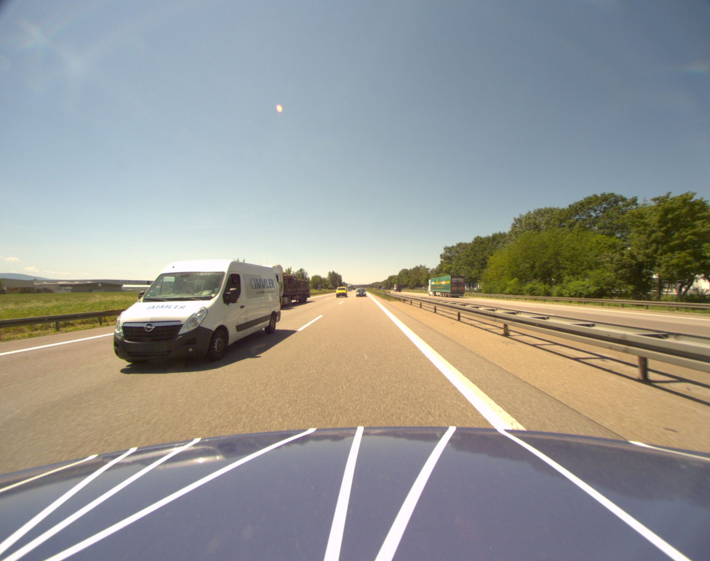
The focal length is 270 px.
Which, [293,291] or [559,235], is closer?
[293,291]

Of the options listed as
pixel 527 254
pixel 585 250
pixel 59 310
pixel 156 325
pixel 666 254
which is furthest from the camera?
pixel 527 254

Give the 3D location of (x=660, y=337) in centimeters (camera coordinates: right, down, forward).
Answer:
(1012, 192, 873)

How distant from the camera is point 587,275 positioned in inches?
1249

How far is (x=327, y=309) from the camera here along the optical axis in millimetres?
21319

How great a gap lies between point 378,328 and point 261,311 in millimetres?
4647

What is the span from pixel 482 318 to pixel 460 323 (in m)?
2.86

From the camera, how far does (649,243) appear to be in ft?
75.7

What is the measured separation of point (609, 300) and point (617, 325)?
21.5m

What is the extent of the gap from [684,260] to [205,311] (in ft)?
104

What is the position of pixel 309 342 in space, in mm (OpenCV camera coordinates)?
(-1444, 1968, 8452)

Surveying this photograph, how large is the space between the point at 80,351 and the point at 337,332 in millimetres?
7963

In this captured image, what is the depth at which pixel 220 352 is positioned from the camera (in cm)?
614

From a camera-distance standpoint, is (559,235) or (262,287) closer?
(262,287)

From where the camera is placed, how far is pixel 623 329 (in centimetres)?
1042

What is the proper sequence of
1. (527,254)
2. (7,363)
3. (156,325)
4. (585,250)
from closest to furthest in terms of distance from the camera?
(156,325) < (7,363) < (585,250) < (527,254)

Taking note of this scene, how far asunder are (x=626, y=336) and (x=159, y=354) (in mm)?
13404

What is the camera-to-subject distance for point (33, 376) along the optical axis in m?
5.85

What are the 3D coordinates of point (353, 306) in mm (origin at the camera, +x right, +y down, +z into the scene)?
(-174, 2377, 24503)

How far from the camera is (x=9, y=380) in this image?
5.70m

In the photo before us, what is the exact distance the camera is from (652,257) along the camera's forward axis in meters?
23.0

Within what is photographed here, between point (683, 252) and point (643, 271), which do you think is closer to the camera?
point (683, 252)

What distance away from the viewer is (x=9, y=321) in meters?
12.7
